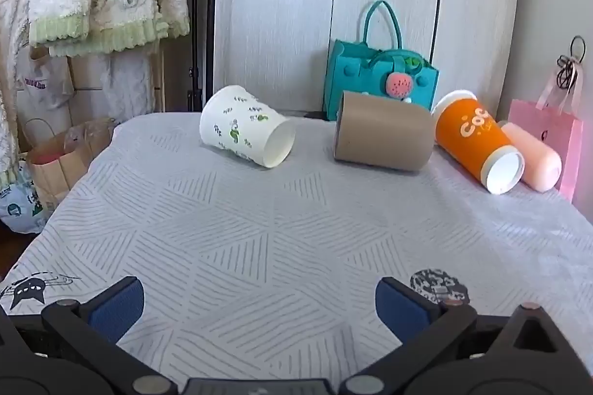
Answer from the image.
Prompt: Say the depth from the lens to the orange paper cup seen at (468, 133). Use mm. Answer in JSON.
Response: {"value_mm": 376}

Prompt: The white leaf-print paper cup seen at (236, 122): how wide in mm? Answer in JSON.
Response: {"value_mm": 58}

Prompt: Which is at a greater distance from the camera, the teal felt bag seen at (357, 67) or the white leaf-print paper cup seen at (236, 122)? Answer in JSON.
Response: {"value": "teal felt bag"}

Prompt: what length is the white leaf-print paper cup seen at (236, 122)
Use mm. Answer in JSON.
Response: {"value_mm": 97}

